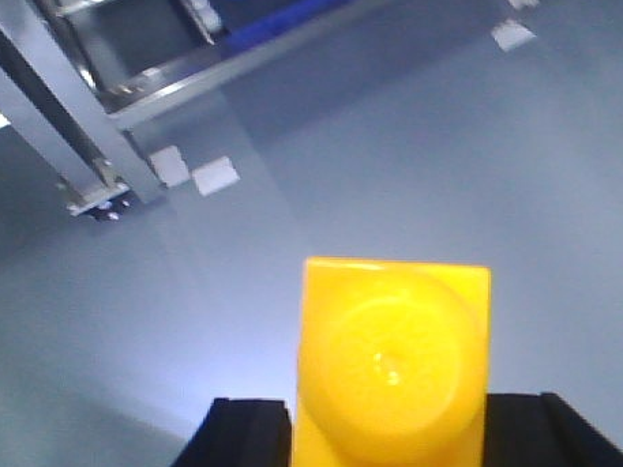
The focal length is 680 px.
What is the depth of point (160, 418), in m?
1.05
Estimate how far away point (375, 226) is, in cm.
116.4
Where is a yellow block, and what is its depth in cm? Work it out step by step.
Location: (391, 357)
Opposite edges: (293, 435), (482, 445)
Size in pixels = √((482 - 293)² + (445 - 435)²) = 189 px
Physical size ≈ 3.2 cm
Distance from the camera = focal length · physical size / size in pixels = 680 · 3.2 / 189 = 11.5 cm
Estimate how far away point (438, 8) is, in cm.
130.4
